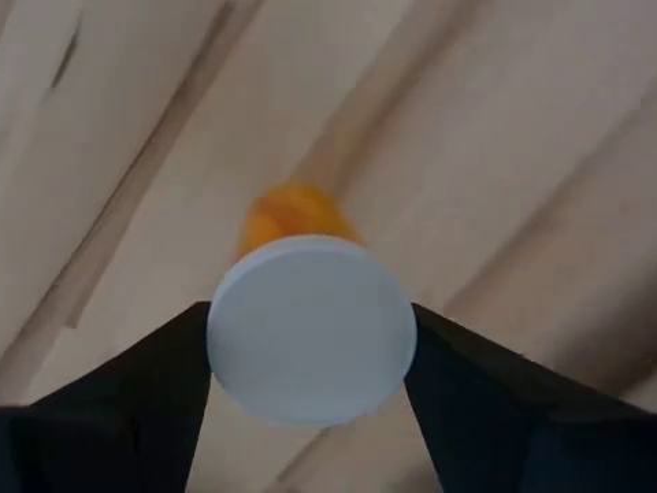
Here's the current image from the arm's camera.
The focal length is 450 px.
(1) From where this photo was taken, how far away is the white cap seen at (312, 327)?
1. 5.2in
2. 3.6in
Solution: 2
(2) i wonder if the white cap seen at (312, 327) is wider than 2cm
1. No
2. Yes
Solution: 2
